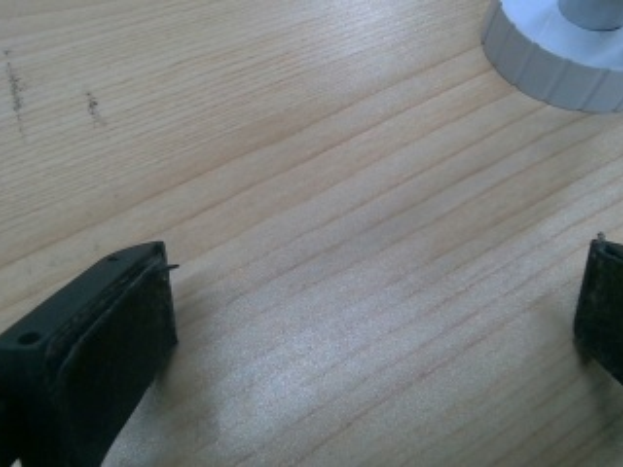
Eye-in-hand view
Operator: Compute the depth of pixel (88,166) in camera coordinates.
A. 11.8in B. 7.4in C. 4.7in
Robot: C
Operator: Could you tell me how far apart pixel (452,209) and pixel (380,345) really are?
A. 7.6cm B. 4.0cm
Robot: B
